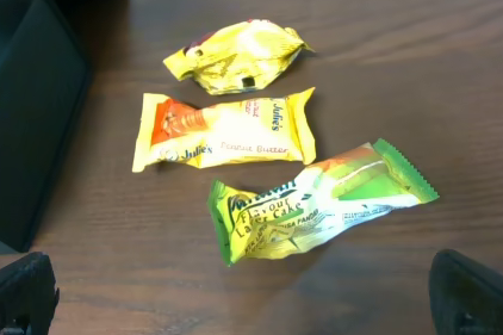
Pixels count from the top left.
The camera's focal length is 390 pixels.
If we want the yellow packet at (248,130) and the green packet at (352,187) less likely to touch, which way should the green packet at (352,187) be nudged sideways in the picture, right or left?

Right.

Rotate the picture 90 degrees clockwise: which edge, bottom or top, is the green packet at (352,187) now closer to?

Bottom.

